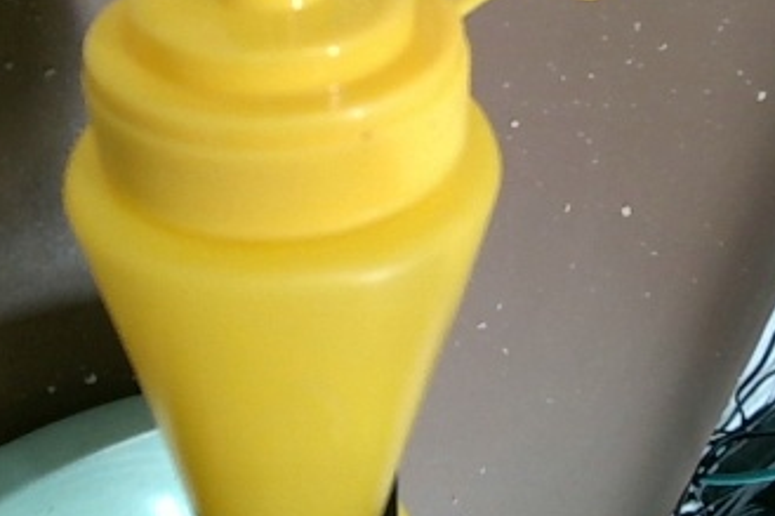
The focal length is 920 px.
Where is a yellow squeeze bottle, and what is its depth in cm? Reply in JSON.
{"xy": [279, 194], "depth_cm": 7.7}
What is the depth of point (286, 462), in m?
0.093
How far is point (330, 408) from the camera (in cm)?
8.9
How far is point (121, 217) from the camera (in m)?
0.081
